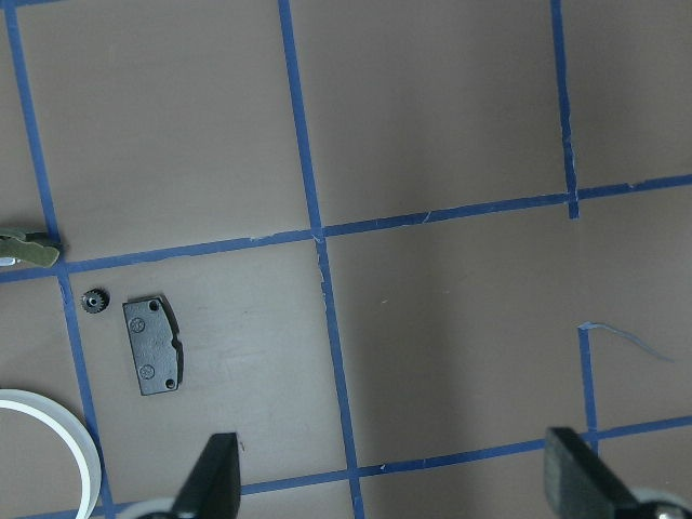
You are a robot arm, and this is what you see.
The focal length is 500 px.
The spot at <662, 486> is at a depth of 509 mm.
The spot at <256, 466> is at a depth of 491 mm.
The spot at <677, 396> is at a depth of 500 mm.
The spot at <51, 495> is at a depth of 486 mm.
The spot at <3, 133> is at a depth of 451 mm.
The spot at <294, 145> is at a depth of 462 mm.
